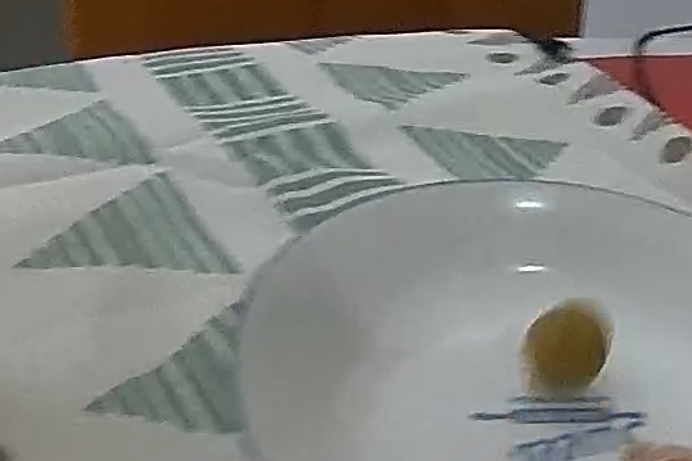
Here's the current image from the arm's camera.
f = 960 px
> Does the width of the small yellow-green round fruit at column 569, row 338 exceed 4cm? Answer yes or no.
No.
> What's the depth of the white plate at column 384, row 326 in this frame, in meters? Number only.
0.297
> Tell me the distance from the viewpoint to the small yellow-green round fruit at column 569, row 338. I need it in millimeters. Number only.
289
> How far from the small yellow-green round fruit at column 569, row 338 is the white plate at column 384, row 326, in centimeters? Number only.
5.8
